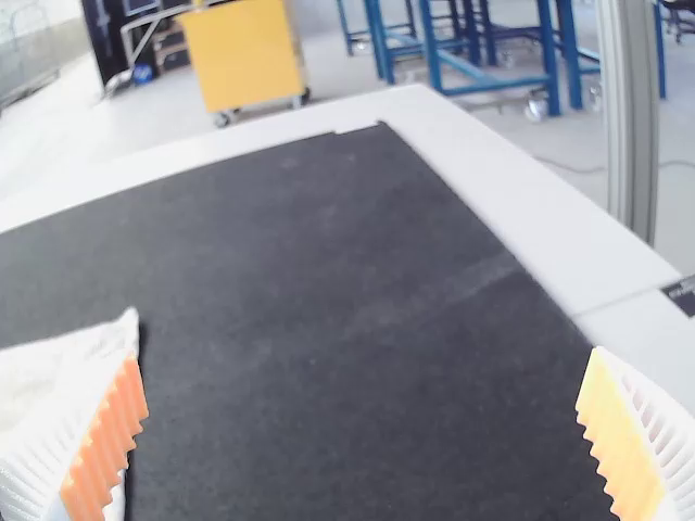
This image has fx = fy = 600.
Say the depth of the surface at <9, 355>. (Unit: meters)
I'd estimate 0.502m.
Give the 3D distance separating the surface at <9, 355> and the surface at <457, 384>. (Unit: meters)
0.434m or so.
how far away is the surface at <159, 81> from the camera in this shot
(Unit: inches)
215.3in.
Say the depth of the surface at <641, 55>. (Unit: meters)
I'd estimate 0.818m.
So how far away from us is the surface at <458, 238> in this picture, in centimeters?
Estimated at 54.7cm.
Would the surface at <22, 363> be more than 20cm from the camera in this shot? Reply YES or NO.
YES.
